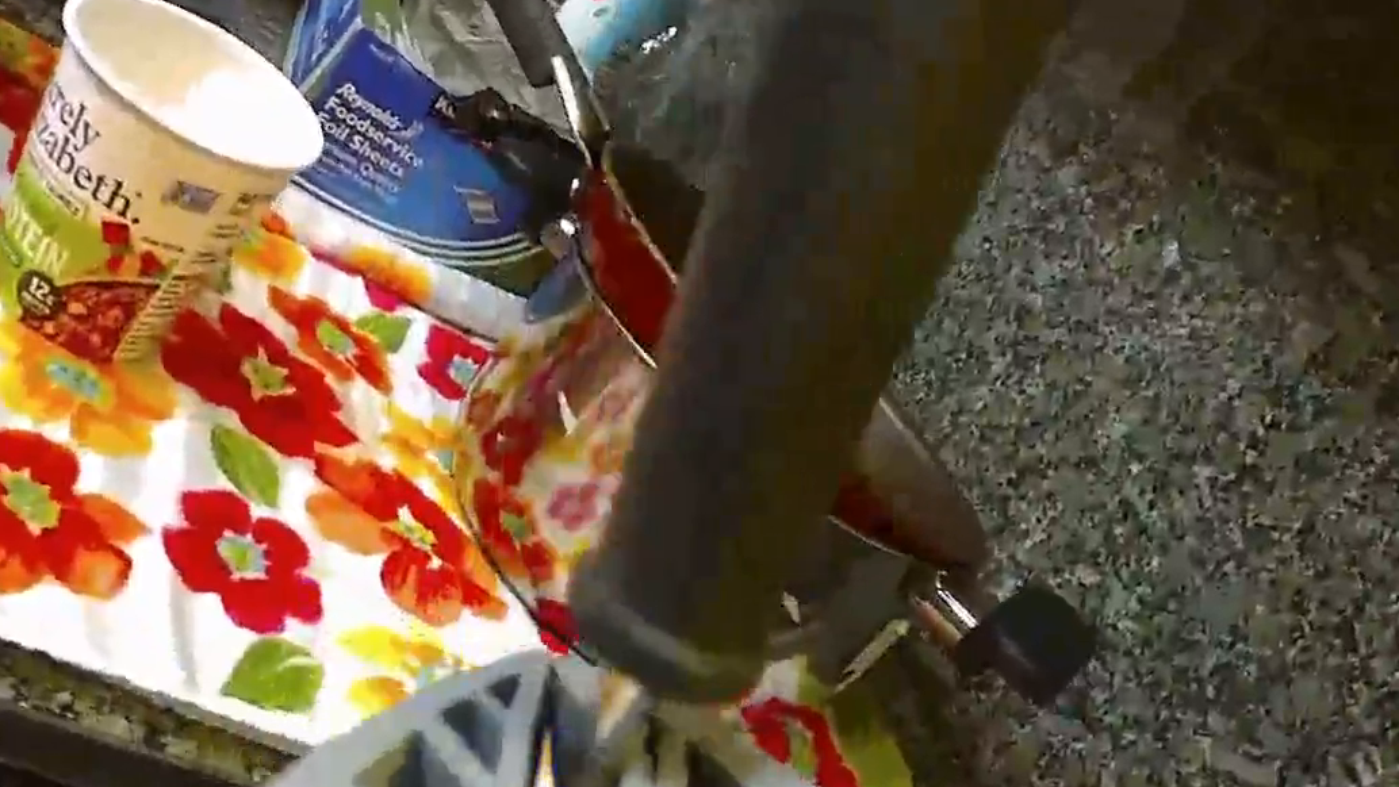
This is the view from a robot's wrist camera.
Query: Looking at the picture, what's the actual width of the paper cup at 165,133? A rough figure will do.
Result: 0.08 meters
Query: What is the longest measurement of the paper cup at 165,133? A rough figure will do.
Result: 0.12 meters
